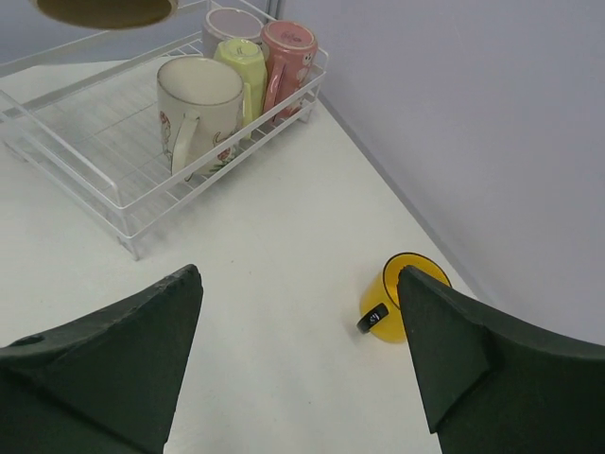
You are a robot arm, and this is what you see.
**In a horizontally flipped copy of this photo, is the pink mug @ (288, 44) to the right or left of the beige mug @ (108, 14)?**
Left

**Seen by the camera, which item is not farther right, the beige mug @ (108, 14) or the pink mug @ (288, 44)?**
The beige mug

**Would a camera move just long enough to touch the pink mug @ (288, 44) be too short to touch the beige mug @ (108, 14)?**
No

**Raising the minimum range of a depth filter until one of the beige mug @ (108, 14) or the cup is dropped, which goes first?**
The beige mug

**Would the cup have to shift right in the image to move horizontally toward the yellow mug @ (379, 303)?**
Yes

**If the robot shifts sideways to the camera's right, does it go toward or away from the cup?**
Away from

